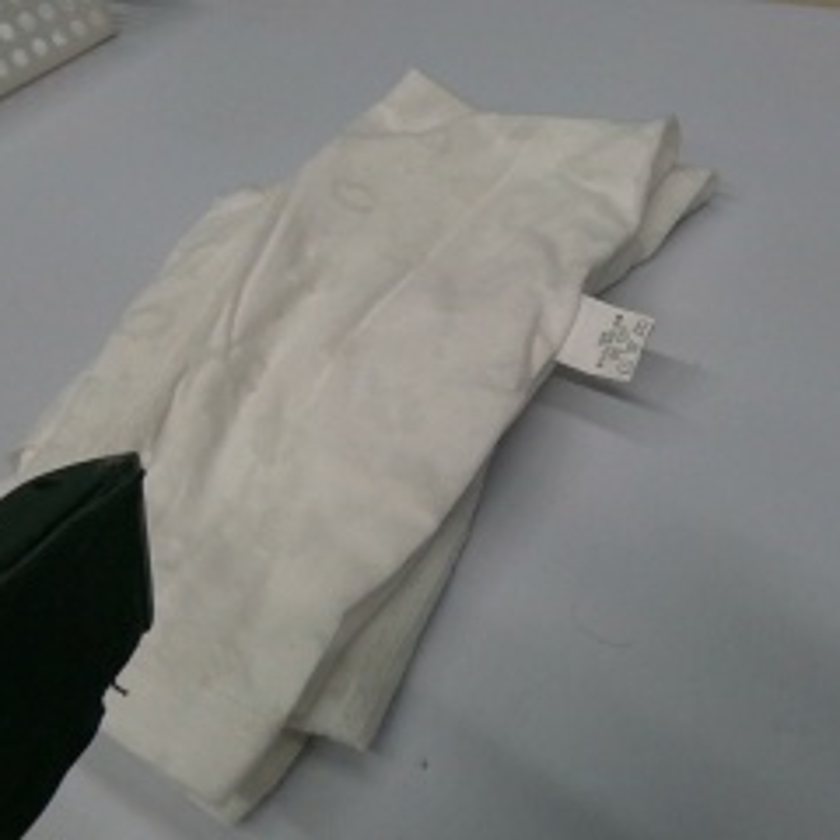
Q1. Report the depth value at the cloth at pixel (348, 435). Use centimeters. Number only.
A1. 20.7

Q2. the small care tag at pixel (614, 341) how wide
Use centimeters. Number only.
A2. 2.0

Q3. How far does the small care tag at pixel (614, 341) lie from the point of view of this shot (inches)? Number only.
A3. 8.3

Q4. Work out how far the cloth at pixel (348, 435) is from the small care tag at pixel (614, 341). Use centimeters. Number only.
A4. 7.7

